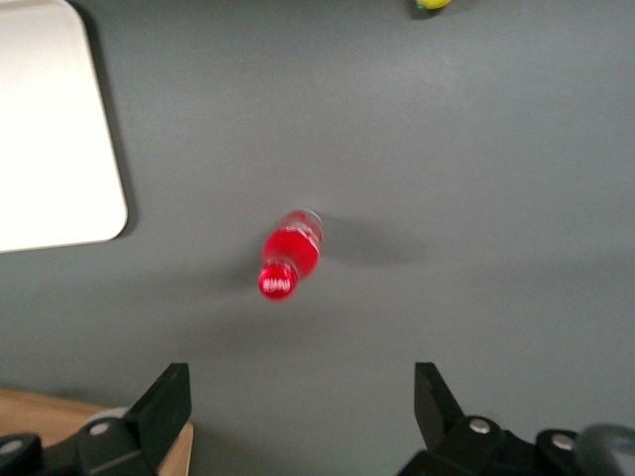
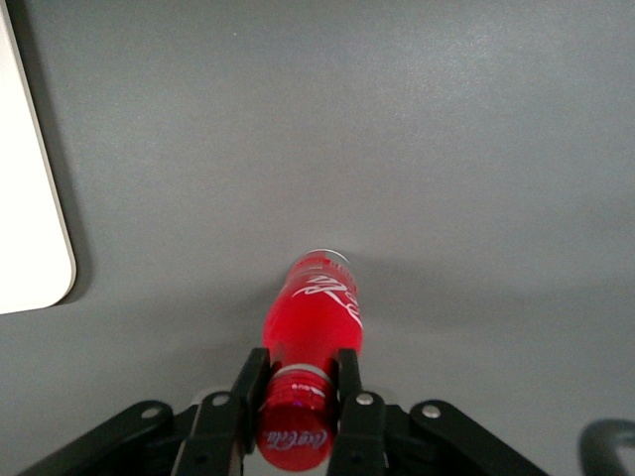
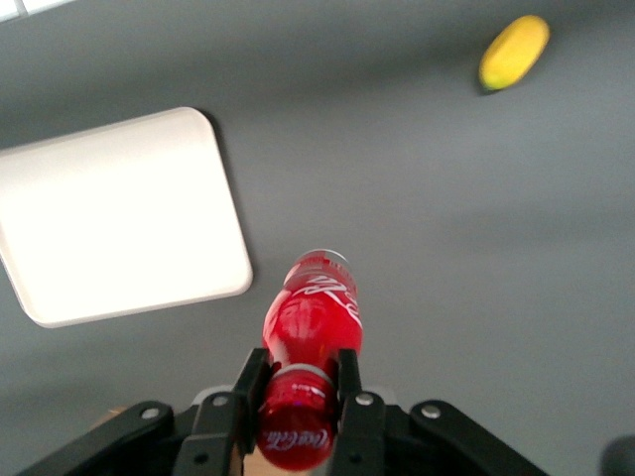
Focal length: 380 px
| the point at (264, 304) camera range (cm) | 55.6 |
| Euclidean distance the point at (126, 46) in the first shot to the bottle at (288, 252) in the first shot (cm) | 30.4 |
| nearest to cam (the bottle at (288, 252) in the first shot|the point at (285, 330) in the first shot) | bottle at (288, 252) in the first shot |
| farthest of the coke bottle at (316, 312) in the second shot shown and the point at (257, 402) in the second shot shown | coke bottle at (316, 312) in the second shot shown |
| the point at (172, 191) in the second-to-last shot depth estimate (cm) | 28.8 |
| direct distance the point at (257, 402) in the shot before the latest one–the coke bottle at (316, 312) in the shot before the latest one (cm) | 5.2 |
